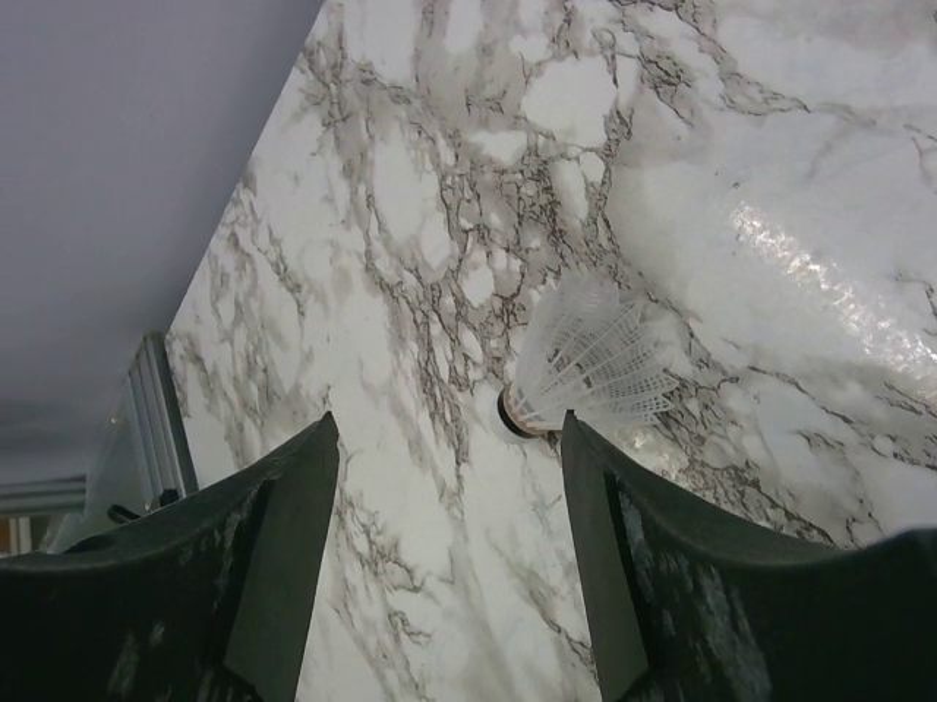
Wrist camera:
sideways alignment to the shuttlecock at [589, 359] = 6 centimetres right
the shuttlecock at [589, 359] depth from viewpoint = 25 centimetres
